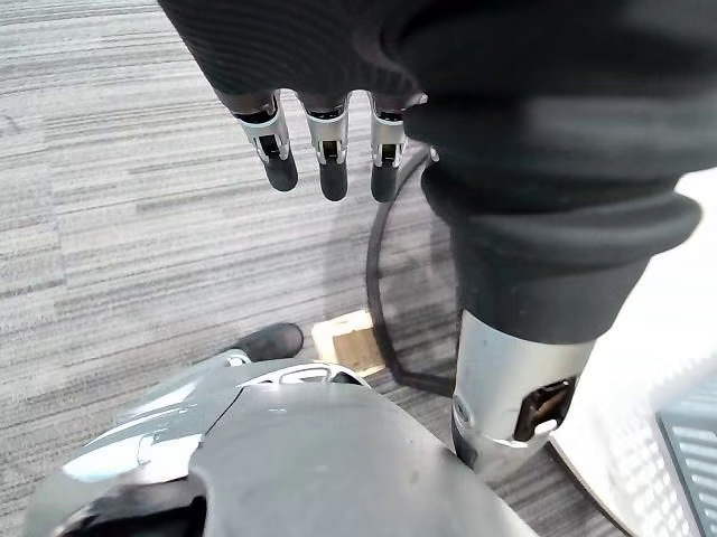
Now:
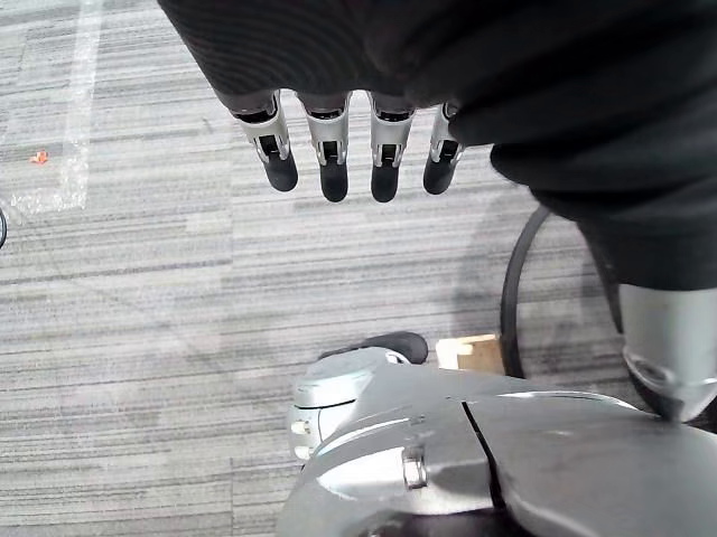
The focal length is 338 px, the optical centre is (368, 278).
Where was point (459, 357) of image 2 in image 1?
[335, 338]
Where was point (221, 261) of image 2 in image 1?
[51, 282]
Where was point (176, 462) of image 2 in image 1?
hidden
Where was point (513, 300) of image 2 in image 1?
[374, 276]
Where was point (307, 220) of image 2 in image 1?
[154, 224]
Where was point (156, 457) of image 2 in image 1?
[11, 516]
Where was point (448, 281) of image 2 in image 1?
[316, 267]
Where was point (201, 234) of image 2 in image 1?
[20, 255]
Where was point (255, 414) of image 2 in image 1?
hidden
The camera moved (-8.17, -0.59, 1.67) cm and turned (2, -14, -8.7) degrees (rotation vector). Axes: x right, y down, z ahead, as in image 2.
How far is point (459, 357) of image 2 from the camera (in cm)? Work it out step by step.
In image 1: (335, 338)
Lens distortion: small
Without the rotation = (335, 338) rotated by (-2, 14, 8.7) degrees = (408, 351)
Parallax in x = 408 - 459 = -51 px
Pixels from centre = 408 - 368 = 40 px
Depth = (focal length * move right - pixels from centre * move ahead) / parallax = (338 * (-8.17) - 40 * 1.67) / (-51) = (-2761.46 - 66.8) / (-51) = -2828.26 / (-51) = 55.5 cm
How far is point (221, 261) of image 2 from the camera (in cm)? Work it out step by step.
In image 1: (51, 282)
Lens distortion: small
Without the rotation = (51, 282) rotated by (-2, 14, 8.7) degrees = (181, 258)
Parallax in x = 181 - 221 = -40 px
Pixels from centre = 181 - 368 = -187 px
Depth = (focal length * move right - pixels from centre * move ahead) / parallax = (338 * (-8.17) - (-187) * 1.67) / (-40) = (-2761.46 - (-312.29)) / (-40) = -2449.17 / (-40) = 61.2 cm
